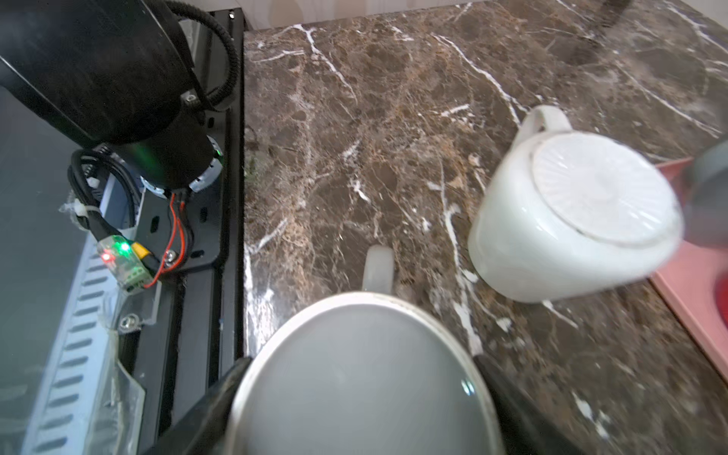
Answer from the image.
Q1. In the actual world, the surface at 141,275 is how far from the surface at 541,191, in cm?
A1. I get 26.1 centimetres.

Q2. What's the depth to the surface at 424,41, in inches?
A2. Looks like 14.2 inches.

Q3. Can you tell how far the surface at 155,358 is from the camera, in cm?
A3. I'd say 17.8 centimetres.

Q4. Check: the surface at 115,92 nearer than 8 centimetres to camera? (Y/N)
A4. N

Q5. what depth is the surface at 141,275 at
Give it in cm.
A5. Looks like 18.0 centimetres.

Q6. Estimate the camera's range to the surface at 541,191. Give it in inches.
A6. Around 5.4 inches.

